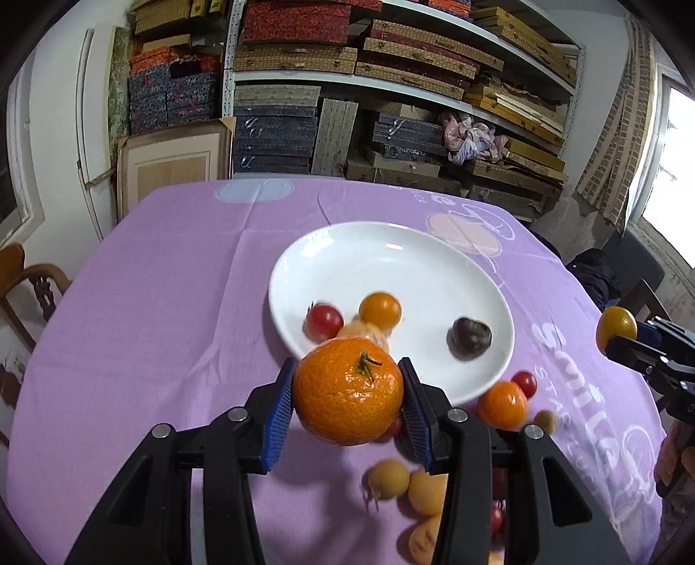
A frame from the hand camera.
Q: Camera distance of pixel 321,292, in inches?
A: 11.1
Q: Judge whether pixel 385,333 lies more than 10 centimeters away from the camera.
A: Yes
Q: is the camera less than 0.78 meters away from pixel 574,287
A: Yes
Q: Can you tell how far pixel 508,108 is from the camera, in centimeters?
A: 91.8
